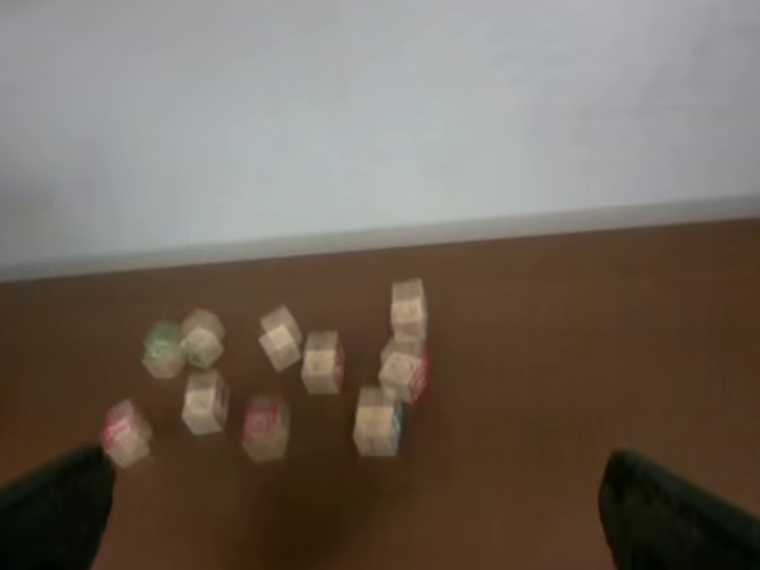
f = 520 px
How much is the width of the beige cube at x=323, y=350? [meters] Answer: around 0.037 meters
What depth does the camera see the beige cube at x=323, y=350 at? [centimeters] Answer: around 47.7 centimeters
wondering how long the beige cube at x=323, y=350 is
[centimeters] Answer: around 5.8 centimeters
